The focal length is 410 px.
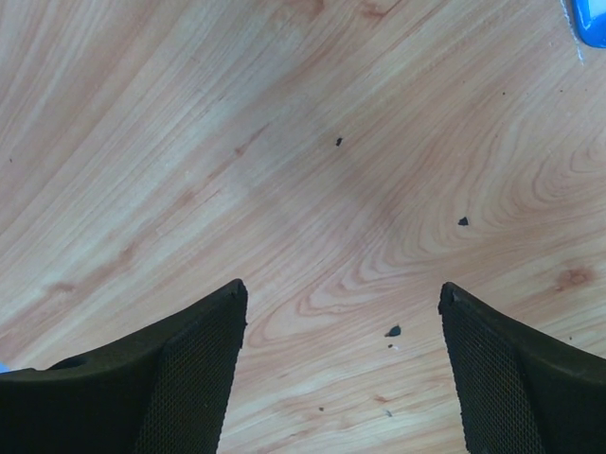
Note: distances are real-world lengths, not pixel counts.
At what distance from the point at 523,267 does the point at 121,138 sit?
0.613 ft

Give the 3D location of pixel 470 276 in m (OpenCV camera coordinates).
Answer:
(0.078, 0.023, 0.183)

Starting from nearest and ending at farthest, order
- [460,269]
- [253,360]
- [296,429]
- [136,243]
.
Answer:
[460,269] → [136,243] → [253,360] → [296,429]

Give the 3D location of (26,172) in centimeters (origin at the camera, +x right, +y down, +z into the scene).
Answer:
(-13.3, -2.6, 21.0)

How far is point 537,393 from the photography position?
0.068 metres

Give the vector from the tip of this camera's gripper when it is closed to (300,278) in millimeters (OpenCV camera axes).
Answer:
(-15, 6, 58)

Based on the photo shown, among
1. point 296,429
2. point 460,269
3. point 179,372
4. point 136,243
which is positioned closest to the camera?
point 179,372

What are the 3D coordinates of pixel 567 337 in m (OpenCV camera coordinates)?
(0.131, 0.055, 0.188)

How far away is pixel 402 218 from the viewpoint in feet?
0.576

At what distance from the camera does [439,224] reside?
0.173 meters

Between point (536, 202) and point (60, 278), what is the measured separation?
25.3 cm

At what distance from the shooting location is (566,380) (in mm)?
58

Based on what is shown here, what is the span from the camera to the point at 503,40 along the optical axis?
0.132m

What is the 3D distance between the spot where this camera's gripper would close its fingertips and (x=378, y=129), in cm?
6.1

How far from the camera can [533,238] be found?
166 mm

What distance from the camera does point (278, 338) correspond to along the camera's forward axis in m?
0.233

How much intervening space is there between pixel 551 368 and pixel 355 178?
117 millimetres

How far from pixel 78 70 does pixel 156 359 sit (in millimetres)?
144

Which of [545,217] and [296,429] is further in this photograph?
[296,429]

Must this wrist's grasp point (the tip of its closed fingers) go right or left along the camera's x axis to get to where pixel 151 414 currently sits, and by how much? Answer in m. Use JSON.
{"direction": "left", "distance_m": 0.042}

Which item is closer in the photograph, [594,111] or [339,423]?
[594,111]

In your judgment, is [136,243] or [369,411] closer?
[136,243]

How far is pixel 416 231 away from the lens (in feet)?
0.582

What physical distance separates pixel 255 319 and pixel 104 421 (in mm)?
166

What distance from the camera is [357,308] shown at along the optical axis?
0.684 feet

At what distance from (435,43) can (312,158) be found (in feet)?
0.208

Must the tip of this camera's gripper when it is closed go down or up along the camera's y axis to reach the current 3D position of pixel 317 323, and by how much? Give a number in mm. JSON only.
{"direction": "down", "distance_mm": 32}
